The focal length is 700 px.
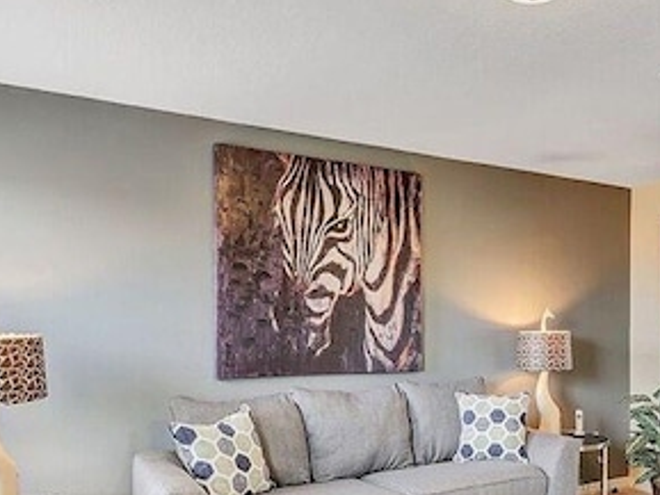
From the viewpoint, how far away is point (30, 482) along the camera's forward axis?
3.49 metres

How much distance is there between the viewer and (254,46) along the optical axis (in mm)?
2918

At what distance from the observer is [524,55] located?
2798mm

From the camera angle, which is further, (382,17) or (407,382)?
(407,382)

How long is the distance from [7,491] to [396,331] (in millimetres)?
2197

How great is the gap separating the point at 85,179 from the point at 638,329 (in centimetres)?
393

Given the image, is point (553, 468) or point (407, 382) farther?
point (407, 382)

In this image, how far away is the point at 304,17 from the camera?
261cm

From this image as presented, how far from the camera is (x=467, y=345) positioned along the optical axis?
456cm

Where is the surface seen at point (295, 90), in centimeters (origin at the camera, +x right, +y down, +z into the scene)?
(-13, -70, 338)

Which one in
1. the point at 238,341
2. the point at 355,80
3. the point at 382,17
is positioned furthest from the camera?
the point at 238,341

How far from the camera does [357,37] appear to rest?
9.01ft

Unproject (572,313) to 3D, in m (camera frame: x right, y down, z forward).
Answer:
(1.81, 0.49, 4.98)

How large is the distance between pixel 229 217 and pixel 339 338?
913 millimetres

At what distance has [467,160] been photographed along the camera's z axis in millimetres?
4655

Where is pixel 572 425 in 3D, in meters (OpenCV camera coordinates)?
(1.79, 1.32, 4.86)

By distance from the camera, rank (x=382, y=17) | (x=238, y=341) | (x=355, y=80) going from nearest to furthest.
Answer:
(x=382, y=17)
(x=355, y=80)
(x=238, y=341)

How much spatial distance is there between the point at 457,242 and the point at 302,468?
6.01ft

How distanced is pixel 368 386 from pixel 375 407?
33 cm

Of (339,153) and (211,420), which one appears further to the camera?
(339,153)

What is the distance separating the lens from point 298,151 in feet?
13.7

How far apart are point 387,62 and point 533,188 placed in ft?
7.54

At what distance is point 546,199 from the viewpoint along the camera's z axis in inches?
195
